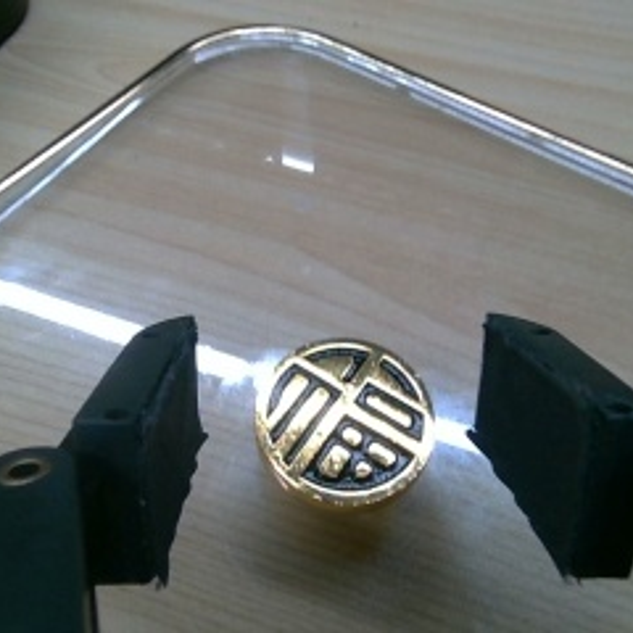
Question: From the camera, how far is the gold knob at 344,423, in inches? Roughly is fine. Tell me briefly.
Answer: In this image, the depth of the gold knob at 344,423 is roughly 4 in.

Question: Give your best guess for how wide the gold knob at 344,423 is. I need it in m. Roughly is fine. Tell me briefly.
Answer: The breadth of the gold knob at 344,423 is about 0.03 m.

